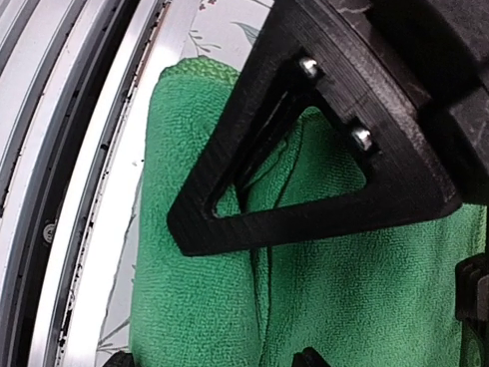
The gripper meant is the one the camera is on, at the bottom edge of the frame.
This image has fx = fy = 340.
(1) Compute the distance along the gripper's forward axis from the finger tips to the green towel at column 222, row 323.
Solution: 0.3 in.
